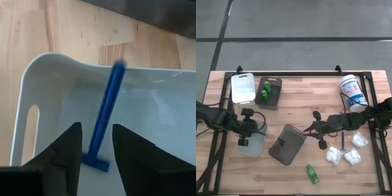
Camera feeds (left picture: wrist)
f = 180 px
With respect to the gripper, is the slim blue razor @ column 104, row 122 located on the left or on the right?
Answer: right
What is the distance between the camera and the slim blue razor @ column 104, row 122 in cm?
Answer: 15.5
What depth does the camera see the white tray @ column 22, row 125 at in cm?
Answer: 12.9
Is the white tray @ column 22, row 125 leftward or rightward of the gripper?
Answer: left
